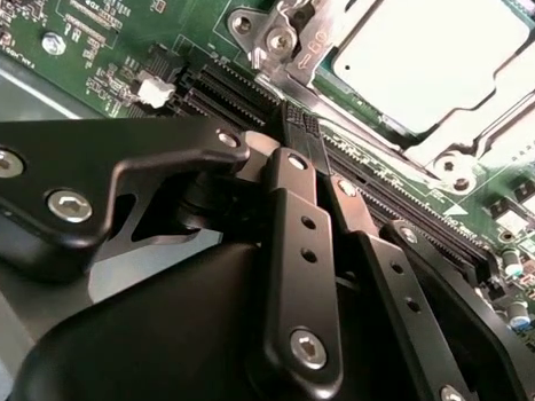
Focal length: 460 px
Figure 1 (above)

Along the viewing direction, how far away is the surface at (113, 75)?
roughly 16.6 cm
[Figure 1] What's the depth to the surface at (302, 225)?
roughly 9.8 cm
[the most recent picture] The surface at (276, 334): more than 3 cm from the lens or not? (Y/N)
Y
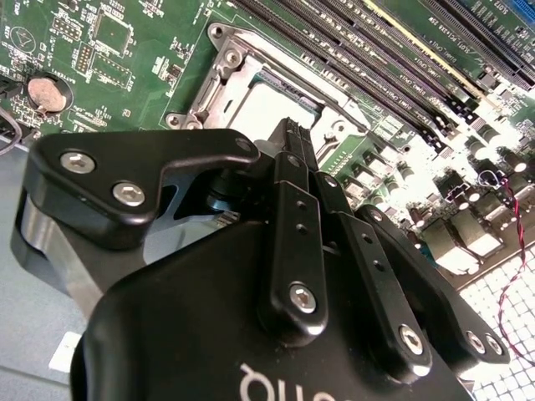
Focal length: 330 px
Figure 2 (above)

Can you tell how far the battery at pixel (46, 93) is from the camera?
roughly 18.4 cm
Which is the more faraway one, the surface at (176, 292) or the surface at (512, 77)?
the surface at (512, 77)
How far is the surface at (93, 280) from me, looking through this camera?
roughly 6.7 cm
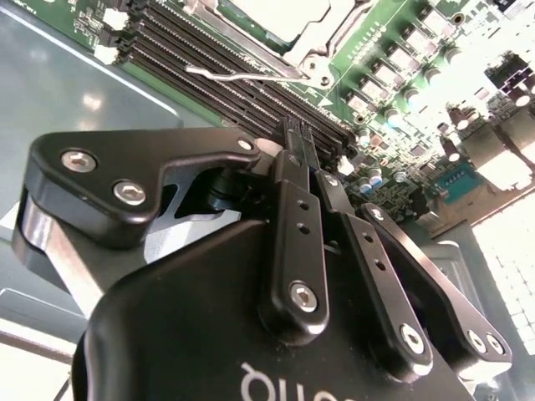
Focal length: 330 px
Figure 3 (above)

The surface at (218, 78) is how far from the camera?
roughly 19.0 cm
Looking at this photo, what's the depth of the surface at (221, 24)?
roughly 17.2 cm
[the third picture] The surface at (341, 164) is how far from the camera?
roughly 20.4 cm
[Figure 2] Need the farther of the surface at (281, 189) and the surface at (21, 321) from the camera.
the surface at (21, 321)
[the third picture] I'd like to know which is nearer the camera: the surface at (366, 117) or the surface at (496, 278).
the surface at (496, 278)
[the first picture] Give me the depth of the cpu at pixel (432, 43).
roughly 13.2 cm
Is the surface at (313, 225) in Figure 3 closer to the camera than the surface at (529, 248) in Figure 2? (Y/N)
Y
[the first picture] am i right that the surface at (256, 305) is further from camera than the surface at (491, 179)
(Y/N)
N
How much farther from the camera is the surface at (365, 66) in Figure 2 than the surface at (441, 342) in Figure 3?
7.8 cm
